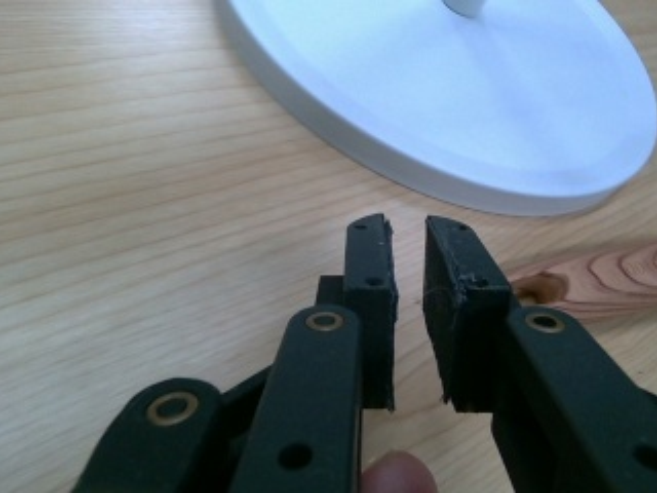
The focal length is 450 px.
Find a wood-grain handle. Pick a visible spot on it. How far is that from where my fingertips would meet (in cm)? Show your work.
Where the fingertips would meet: at (399, 276), depth ≈ 11.4 cm
Wood-grain handle: at (598, 284), depth ≈ 13.6 cm
Forward = object depth − fingertip depth = 13.6 − 11.4 = 2.2 cm
Right of the fingertips ≈ 6.3 cm
Down from the fingertips ≈ 0.4 cm
Total distance = √(forward² + right² + down²) = √(2.2² + 6.3² + 0.4²) = 6.7 cm
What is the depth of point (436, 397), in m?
0.114
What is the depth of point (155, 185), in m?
0.118
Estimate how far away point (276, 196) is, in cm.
12.8
